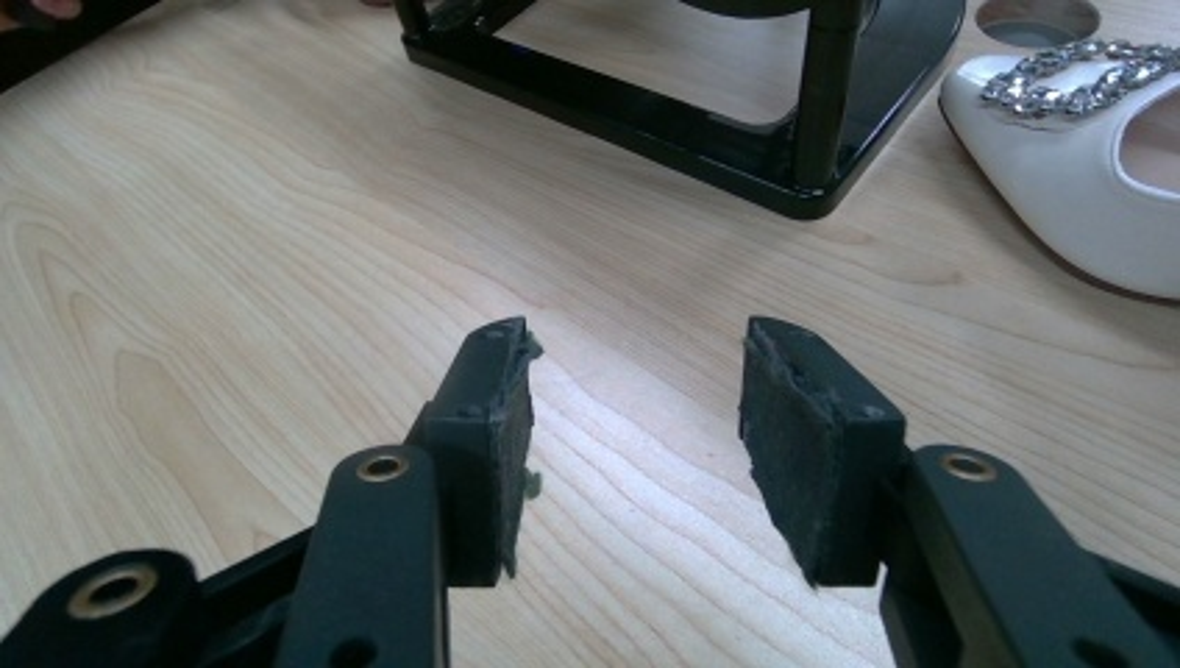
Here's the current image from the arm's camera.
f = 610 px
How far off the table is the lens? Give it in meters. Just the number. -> 0.189
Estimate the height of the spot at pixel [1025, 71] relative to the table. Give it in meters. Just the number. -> 0.038
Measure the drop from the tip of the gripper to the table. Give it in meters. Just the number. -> 0.091
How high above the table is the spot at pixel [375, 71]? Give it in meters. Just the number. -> 0.000
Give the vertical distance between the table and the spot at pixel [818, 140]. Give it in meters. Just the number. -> 0.035
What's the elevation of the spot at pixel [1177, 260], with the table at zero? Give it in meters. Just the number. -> 0.024
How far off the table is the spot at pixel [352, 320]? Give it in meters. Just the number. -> 0.000
